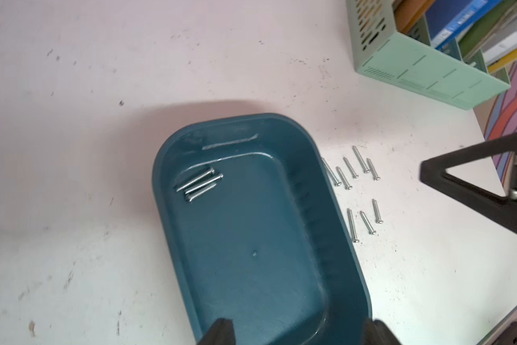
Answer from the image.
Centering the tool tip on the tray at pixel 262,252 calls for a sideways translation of 4 centimetres to the left.
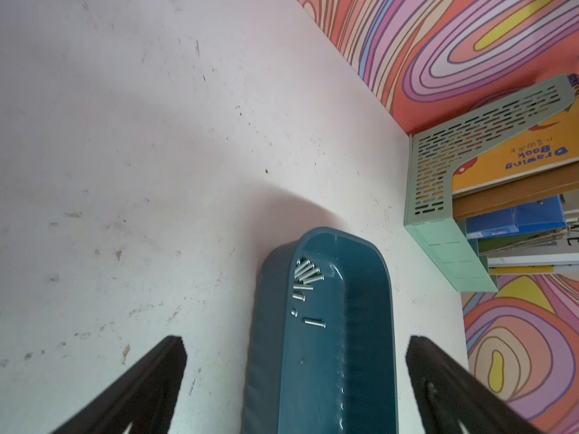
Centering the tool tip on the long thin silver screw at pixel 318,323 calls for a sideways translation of 3 centimetres to the right.
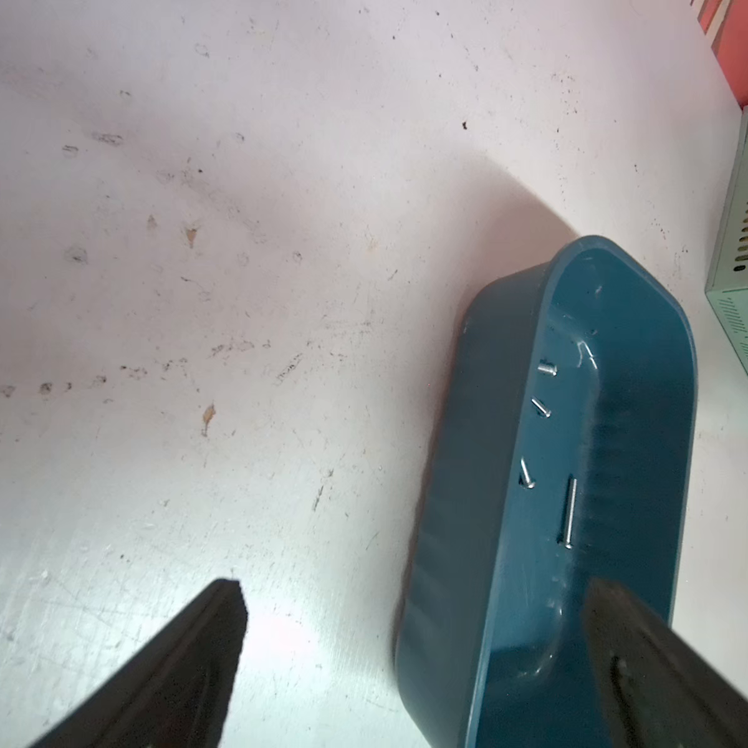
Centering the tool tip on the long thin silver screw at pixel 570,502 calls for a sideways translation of 11 centimetres to the right.
